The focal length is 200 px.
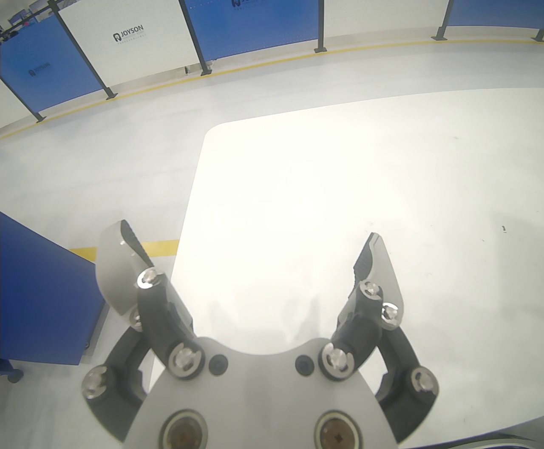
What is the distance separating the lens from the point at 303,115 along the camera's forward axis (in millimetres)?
502

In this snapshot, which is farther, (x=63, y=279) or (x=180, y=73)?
(x=180, y=73)

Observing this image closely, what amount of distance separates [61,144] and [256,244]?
3.359 m

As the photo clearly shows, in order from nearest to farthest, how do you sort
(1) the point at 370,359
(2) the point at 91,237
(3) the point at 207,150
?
1. (1) the point at 370,359
2. (3) the point at 207,150
3. (2) the point at 91,237

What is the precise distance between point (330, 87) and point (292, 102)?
42.1 cm

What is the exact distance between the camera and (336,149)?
0.411 m

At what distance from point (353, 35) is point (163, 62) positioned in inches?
96.70

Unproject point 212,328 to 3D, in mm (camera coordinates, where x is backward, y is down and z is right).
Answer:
(-249, 130, -64)

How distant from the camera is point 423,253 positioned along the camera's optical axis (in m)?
0.260

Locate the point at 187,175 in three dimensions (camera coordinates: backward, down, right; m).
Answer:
(-1.588, -0.383, -0.606)

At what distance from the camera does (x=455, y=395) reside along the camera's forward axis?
0.175 meters

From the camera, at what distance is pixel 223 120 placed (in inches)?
77.07

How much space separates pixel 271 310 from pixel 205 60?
330.3 cm

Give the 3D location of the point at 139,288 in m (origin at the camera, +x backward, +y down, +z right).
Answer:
(-0.082, 0.027, -0.052)

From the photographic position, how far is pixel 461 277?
0.771 feet

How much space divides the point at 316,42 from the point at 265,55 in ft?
2.150

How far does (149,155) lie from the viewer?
183.4cm

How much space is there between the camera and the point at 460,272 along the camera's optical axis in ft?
0.782

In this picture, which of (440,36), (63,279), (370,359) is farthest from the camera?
(440,36)

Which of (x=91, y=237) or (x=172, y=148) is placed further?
(x=172, y=148)

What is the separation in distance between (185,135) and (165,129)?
33.1 cm

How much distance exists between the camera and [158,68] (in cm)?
261.0

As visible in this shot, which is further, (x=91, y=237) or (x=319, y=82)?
(x=319, y=82)
